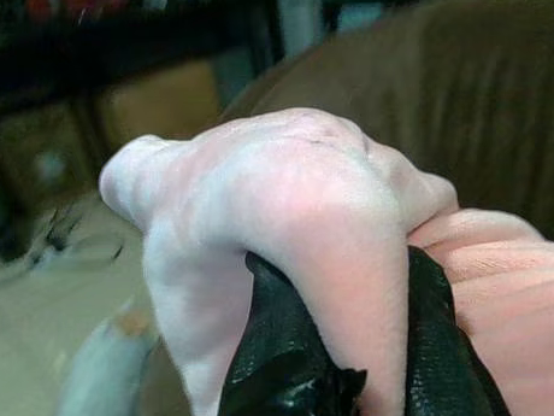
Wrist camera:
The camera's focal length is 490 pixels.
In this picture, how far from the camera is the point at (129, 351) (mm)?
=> 669
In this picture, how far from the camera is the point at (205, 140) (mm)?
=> 130
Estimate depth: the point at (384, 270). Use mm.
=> 62
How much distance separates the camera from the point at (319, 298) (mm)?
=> 63
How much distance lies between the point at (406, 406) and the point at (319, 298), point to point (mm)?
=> 17
